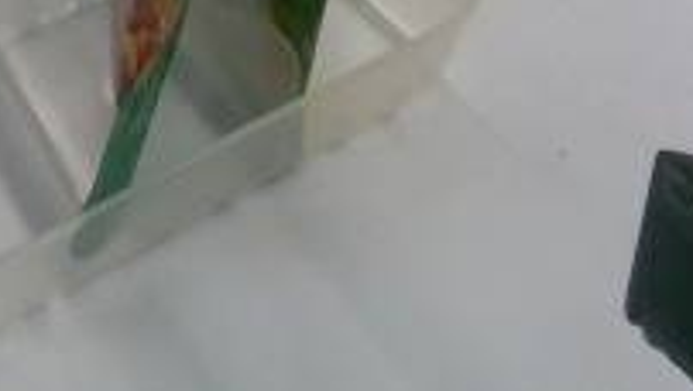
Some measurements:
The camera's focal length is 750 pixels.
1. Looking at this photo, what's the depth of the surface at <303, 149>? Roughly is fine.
27 centimeters
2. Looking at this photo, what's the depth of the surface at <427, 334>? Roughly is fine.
25 centimeters
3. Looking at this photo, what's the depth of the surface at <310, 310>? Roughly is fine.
25 centimeters
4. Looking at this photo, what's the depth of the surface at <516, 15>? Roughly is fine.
34 centimeters
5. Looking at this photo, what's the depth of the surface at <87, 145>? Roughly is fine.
28 centimeters
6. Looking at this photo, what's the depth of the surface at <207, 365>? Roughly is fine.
24 centimeters
